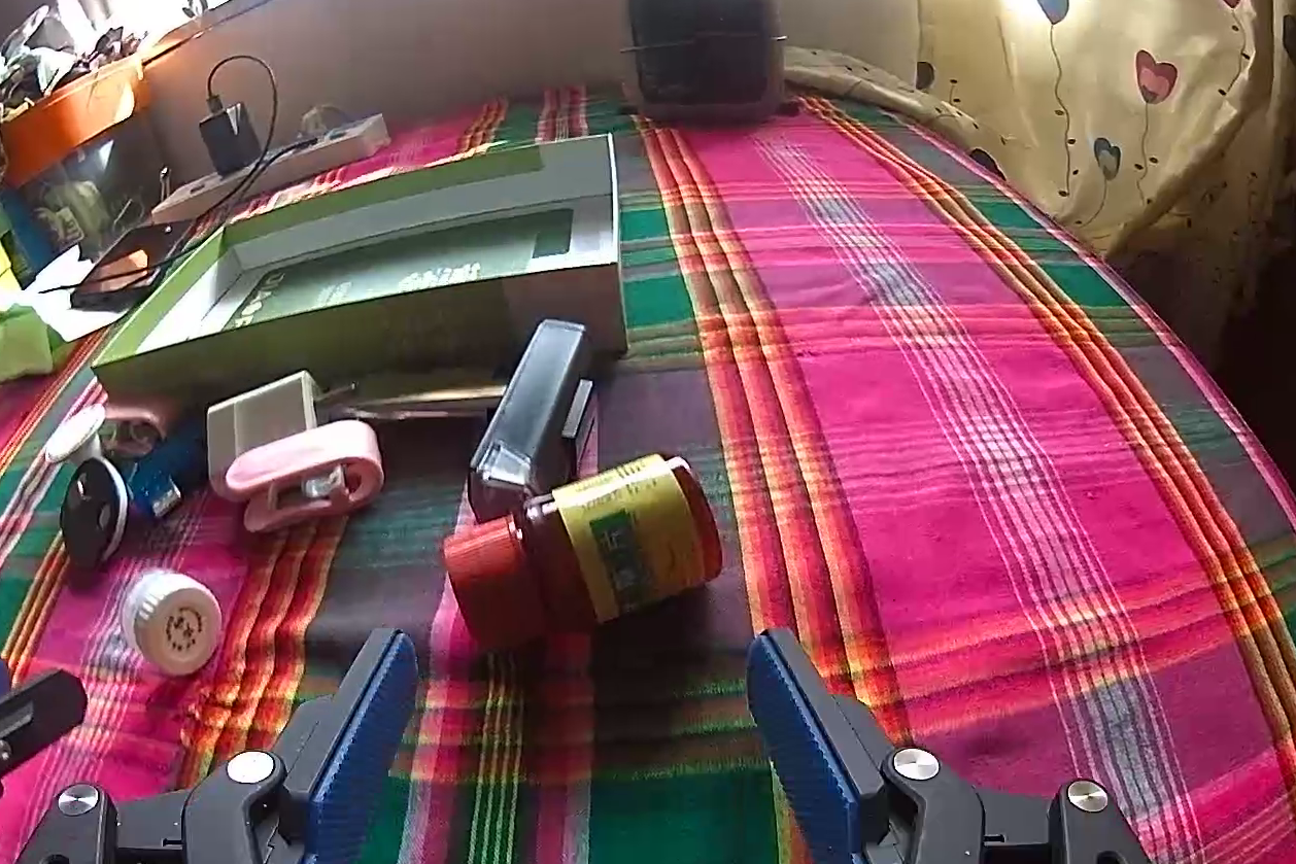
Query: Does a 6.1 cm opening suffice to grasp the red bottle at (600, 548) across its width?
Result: yes
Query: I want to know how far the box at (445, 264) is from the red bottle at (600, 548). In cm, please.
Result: roughly 21.2 cm
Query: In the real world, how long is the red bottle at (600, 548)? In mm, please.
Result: roughly 56 mm
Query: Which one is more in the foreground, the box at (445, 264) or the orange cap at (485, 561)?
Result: the orange cap
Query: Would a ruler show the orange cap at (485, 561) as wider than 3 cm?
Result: no
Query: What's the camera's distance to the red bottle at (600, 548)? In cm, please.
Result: roughly 12.8 cm
